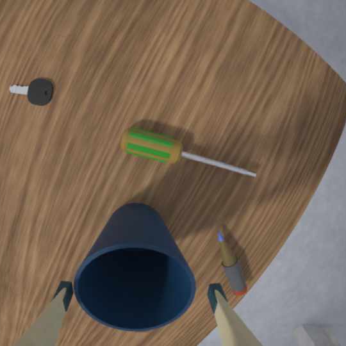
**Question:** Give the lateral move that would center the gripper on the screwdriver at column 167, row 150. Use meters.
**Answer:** Estimate: 0.021 meters right.

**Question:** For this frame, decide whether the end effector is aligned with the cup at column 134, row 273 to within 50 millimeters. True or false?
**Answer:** true

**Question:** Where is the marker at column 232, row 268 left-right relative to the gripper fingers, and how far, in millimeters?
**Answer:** My estimate is 97 millimeters right.

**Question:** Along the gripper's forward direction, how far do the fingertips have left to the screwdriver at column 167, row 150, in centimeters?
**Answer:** Close to 6.1 centimeters.

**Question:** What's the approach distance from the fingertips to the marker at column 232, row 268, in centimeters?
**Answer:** I'd say 6.5 centimeters.

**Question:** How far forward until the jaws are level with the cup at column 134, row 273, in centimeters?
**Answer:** Still 4.7 centimeters.

